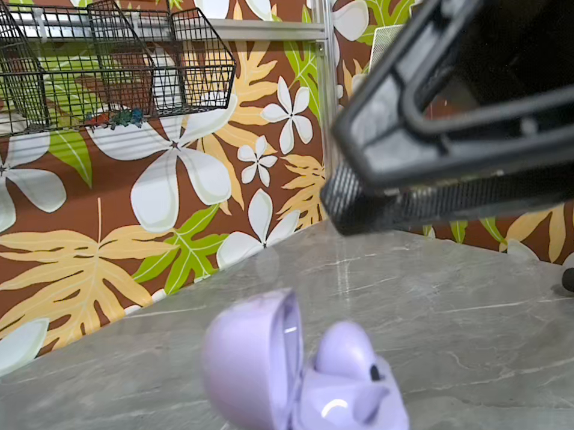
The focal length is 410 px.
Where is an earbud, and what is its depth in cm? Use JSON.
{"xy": [347, 342], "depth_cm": 8.4}
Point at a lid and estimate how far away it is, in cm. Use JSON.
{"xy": [251, 346], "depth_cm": 6.9}
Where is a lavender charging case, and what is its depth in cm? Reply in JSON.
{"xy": [343, 421], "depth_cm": 6.8}
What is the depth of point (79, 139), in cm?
57.3
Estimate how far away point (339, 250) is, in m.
0.79
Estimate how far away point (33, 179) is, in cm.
53.8
